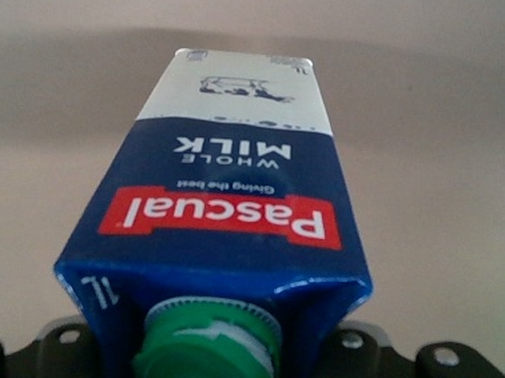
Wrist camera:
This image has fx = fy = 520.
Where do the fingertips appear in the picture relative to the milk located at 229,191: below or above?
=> below
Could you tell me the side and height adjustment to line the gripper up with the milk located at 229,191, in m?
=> 0.004 to the right, 0.045 up
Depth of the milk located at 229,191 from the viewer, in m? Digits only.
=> 0.135
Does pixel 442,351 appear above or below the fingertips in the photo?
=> below
